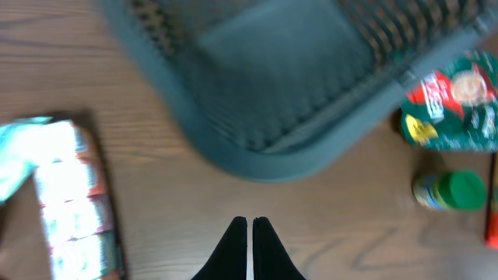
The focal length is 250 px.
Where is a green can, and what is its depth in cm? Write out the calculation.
Pixel: (452, 190)
Endpoints: (449, 172), (449, 209)
Span in the image = 209 − 172 = 37 px
Real span ≈ 6.3 cm
Depth = focal length × real span / span in the image = 250 × 6.3 / 37 = 42.6 cm
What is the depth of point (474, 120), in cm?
45.1
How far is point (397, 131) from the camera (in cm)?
50.8
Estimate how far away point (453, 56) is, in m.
0.211
